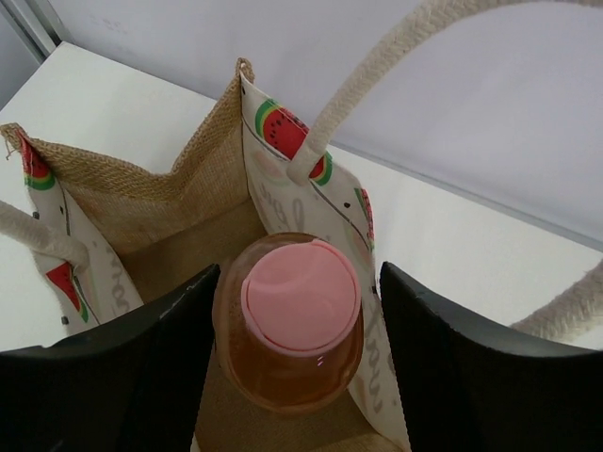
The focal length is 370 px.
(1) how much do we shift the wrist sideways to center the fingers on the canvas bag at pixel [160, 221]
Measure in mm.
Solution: 84 millimeters left
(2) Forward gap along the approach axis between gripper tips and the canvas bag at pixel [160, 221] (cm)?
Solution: 6 centimeters
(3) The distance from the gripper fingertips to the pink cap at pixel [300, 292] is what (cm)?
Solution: 5 centimeters
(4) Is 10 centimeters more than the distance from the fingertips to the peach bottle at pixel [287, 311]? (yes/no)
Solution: Yes
